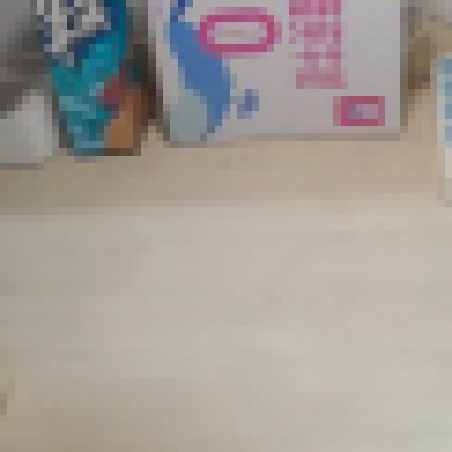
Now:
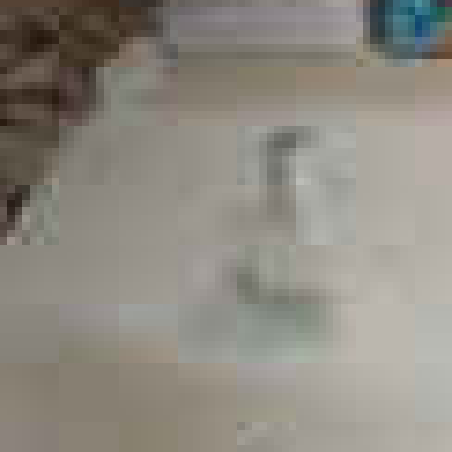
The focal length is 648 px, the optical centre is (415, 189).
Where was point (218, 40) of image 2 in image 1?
out of view
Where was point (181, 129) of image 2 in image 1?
out of view
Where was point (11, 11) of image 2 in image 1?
out of view
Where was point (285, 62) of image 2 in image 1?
out of view
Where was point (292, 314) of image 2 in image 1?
out of view
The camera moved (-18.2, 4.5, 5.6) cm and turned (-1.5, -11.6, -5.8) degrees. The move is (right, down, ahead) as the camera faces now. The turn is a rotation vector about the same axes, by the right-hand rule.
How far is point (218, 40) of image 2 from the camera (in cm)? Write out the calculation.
Match in image 1: out of view, so can't triangulate
Depth ≈ 58.3 cm
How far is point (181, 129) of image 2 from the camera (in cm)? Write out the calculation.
Match in image 1: out of view, so can't triangulate
Depth ≈ 50.3 cm
